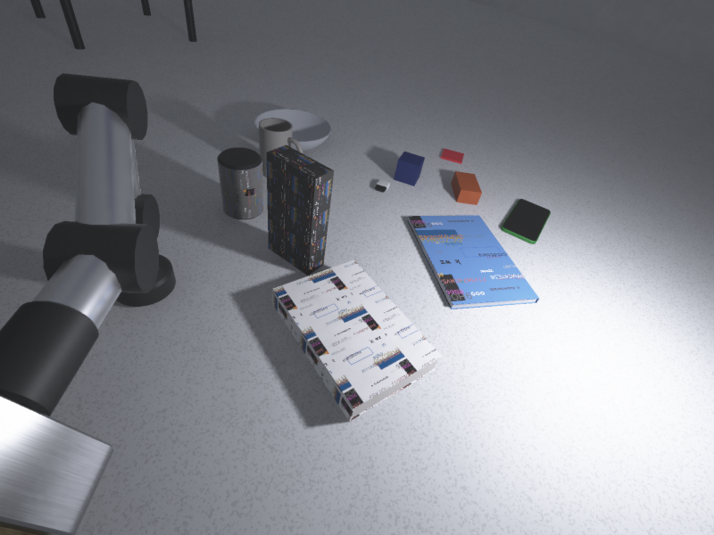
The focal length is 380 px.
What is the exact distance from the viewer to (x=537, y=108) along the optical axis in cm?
143.8

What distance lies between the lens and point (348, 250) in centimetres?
68.5

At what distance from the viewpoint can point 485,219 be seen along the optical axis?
822 millimetres

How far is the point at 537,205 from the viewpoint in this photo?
882mm

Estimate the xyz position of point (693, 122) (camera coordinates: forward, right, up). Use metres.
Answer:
(1.596, 1.408, 0.606)

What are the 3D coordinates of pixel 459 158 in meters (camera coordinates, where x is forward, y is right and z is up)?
(1.014, 0.271, 0.290)

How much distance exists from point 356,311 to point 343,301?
2.5 cm

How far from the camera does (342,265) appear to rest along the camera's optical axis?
60.5 centimetres

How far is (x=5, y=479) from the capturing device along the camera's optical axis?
0.729 feet

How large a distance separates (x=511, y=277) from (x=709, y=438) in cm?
33.1

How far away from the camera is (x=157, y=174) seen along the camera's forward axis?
77.3cm

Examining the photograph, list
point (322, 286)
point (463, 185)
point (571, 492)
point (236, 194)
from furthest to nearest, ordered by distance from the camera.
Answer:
point (463, 185) > point (236, 194) > point (322, 286) > point (571, 492)

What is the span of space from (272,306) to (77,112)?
32.3 cm

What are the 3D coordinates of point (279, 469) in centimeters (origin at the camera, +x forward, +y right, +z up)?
(40.7, -8.2, -21.5)

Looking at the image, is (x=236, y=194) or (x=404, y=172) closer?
(x=236, y=194)

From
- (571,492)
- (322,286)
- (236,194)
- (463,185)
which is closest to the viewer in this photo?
(571,492)

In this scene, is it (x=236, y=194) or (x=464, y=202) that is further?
(x=464, y=202)

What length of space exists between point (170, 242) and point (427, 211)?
19.67 inches

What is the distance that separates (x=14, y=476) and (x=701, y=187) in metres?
1.536

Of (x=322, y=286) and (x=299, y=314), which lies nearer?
(x=299, y=314)

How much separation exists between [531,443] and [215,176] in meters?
0.728

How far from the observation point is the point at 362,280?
0.587 m

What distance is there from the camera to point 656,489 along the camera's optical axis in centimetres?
44.9
